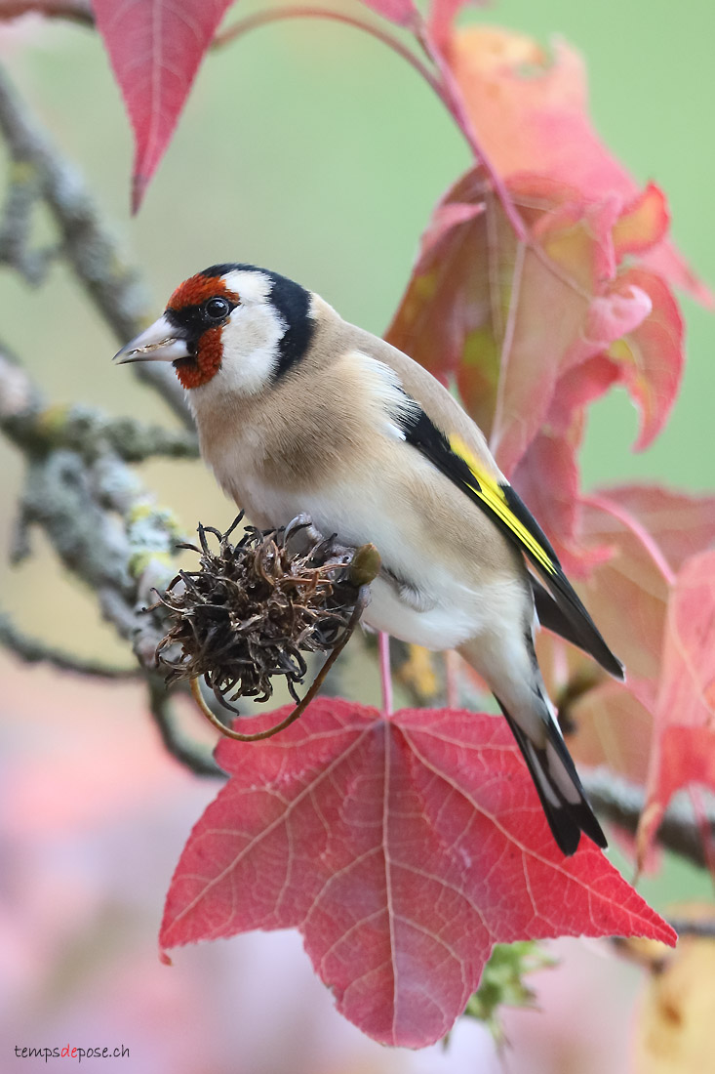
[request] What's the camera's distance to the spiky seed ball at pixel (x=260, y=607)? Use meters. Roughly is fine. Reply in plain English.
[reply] It's 0.22 m away.
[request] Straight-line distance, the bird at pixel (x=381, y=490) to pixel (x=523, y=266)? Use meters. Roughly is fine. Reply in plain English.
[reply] The distance is about 0.05 m.
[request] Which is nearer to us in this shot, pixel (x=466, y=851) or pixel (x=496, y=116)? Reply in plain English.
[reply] Looks like pixel (x=466, y=851).
